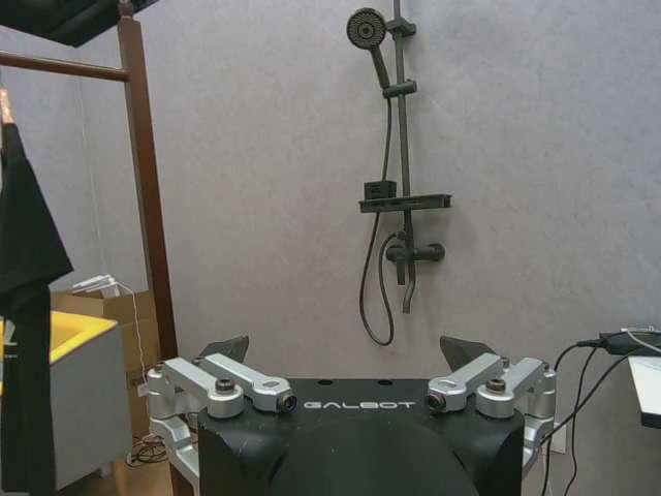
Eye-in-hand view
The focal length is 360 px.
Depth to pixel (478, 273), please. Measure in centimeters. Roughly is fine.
Approx. 103 cm.
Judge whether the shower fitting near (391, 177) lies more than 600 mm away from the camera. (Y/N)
Y.
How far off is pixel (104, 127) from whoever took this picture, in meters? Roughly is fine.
Approx. 1.90 m.
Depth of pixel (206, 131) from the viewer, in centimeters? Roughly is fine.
Approx. 155 cm.
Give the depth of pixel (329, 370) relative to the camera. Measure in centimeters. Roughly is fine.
Approx. 133 cm.
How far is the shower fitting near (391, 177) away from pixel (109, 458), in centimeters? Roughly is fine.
Approx. 138 cm.
